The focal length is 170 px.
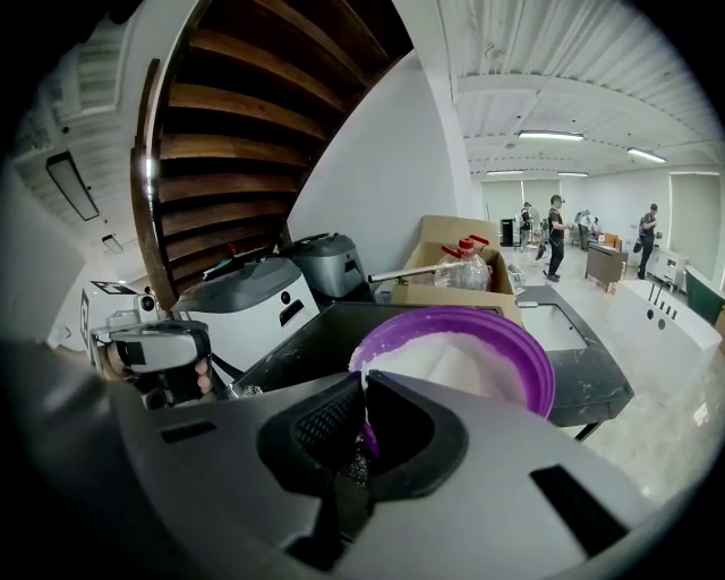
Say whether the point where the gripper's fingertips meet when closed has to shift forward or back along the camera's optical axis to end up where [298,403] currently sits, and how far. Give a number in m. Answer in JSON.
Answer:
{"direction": "back", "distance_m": 0.045}

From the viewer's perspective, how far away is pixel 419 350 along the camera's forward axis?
183 millimetres

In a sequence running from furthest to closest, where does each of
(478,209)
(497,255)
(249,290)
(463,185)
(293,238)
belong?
(478,209)
(293,238)
(463,185)
(497,255)
(249,290)

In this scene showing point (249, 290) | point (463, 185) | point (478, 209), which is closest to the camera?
point (249, 290)

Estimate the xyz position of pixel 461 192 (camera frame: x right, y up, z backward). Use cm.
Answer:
(80.7, 81.5, -124.6)

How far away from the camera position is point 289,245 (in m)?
1.182

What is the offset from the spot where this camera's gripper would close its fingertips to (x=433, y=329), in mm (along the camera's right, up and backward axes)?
(87, 3, -89)

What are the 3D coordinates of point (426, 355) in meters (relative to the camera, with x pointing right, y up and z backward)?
(0.065, -0.074, -0.175)

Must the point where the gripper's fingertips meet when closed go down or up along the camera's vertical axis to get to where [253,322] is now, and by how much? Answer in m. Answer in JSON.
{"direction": "down", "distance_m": 0.067}

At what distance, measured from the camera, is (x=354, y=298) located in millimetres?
1302

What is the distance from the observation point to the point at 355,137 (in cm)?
114.5

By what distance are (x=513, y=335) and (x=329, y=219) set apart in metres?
1.685

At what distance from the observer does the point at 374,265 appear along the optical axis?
161.6 cm

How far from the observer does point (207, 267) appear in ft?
4.393

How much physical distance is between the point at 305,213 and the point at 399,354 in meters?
1.812

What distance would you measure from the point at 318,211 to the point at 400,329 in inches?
66.07

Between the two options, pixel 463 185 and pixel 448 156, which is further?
pixel 463 185

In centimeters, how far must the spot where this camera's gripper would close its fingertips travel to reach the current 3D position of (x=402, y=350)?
9.4

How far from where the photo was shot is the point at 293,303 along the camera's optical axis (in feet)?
2.320

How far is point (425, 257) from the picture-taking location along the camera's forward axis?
3.770ft

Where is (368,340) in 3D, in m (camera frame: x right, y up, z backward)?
(0.002, -0.052, -0.166)

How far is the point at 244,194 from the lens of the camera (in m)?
1.104

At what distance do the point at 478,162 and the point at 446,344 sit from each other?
5.540 m

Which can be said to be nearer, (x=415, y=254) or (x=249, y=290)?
(x=249, y=290)

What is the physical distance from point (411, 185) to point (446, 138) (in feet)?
1.482

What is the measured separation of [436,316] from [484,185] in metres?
6.592

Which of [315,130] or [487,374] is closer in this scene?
[487,374]
